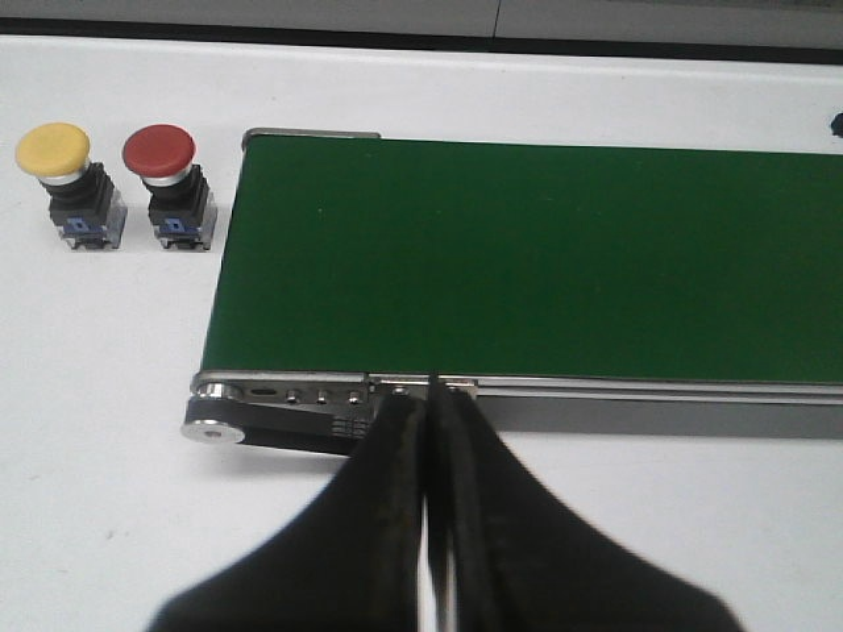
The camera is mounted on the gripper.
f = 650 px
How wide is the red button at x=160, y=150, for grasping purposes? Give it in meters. 0.037 m or so.
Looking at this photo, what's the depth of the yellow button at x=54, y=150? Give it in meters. 0.358 m.
